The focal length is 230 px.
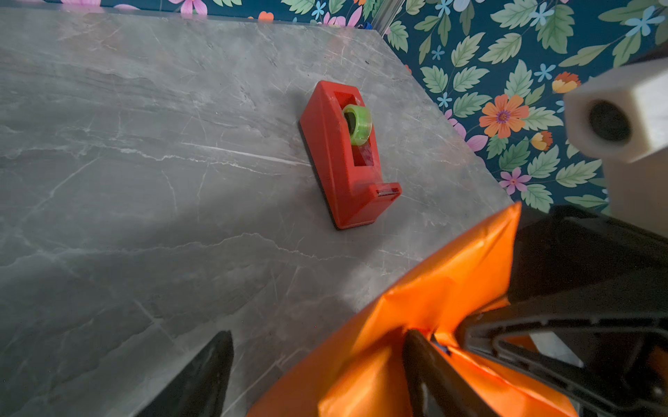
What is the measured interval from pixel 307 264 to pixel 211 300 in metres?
0.090

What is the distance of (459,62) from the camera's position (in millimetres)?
538

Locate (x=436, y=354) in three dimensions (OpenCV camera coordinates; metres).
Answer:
(0.037, 0.045, 0.077)

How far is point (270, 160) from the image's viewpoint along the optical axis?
27.2 cm

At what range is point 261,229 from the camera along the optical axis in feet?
0.758

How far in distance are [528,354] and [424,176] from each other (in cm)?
33.0

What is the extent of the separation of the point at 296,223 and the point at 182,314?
123 mm

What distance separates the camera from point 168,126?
235 mm

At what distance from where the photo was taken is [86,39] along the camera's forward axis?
23.7cm

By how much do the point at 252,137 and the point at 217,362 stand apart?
0.238 meters

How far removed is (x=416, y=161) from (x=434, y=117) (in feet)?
0.595

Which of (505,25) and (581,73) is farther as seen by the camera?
(505,25)

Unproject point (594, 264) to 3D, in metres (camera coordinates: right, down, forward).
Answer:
(0.129, 0.025, 0.111)

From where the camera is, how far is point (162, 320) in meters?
0.168

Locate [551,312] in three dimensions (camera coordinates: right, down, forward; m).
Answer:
(0.088, 0.037, 0.089)

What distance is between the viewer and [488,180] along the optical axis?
1.651 ft

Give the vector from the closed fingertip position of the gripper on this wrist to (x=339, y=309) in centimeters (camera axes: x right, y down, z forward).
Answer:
(1.5, 4.2, 13.5)

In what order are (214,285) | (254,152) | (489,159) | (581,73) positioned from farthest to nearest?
(489,159)
(581,73)
(254,152)
(214,285)

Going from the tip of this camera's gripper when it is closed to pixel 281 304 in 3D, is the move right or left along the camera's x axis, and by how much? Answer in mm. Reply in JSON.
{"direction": "left", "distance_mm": 37}

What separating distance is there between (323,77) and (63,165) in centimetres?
34.8

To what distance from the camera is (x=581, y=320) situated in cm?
8.7

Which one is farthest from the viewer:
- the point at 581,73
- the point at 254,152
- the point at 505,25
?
the point at 505,25

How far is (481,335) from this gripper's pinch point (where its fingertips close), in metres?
0.071

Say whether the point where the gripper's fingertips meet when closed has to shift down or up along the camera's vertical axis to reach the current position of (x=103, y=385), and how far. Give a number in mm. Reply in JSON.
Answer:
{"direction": "down", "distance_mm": 51}

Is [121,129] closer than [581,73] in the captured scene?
Yes

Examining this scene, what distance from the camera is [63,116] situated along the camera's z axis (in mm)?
198

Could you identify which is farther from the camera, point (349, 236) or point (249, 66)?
point (249, 66)
